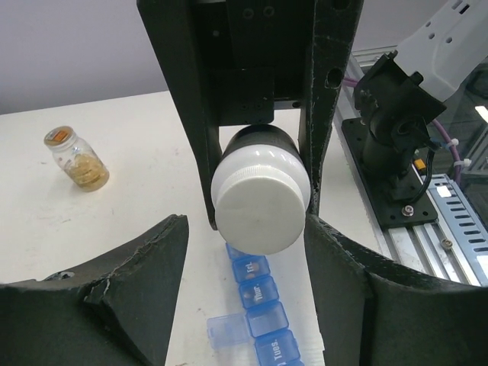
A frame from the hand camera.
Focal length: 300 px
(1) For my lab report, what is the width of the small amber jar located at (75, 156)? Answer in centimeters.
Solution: 4.8 cm
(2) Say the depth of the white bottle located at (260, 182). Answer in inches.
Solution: 4.8 in
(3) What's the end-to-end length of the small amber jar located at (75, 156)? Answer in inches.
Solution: 4.0 in
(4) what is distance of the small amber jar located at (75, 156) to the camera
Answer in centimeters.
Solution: 41.2 cm
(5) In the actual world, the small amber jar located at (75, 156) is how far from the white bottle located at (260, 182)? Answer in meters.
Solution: 0.379 m
